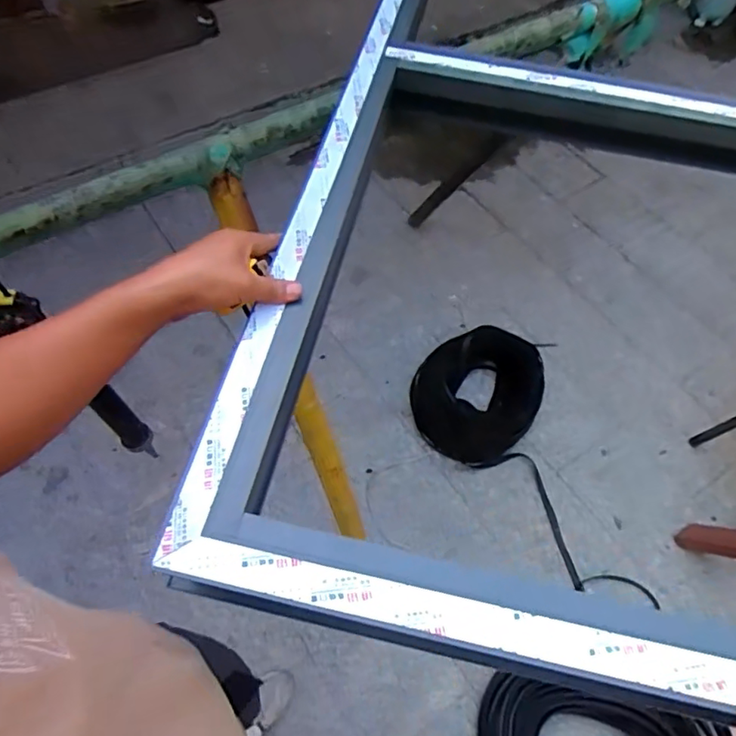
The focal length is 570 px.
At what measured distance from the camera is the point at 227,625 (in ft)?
5.02

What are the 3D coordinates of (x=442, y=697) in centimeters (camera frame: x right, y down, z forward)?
(18.6, 82.5, 143.2)

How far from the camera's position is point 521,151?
2.52 m

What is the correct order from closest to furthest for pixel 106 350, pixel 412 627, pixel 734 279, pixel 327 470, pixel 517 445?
pixel 412 627 < pixel 106 350 < pixel 327 470 < pixel 517 445 < pixel 734 279

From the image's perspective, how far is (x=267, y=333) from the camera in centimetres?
57.6

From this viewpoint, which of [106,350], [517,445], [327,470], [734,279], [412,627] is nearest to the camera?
[412,627]

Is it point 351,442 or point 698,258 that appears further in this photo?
point 698,258

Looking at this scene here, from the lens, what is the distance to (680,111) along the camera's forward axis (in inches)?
32.45

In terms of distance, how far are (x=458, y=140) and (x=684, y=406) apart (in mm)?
1227

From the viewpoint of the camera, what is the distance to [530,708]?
1.36 m

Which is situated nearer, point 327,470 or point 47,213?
point 47,213

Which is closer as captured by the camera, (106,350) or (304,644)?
(106,350)

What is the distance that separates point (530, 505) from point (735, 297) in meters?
1.27

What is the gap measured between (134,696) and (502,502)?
146.7cm

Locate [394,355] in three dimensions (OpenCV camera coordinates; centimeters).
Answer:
(9.1, -4.2, 193.3)

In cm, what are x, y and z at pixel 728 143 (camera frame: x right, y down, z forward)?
(52.7, -32.9, 83.7)

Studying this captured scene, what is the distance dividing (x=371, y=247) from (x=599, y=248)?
92.0 centimetres

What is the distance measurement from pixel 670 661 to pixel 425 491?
127.9cm

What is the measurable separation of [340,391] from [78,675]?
1591 mm

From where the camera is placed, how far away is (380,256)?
2166 mm

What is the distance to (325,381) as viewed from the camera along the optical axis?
1.91 m

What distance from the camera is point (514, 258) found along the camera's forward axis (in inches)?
87.93

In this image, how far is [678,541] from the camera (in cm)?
165.5
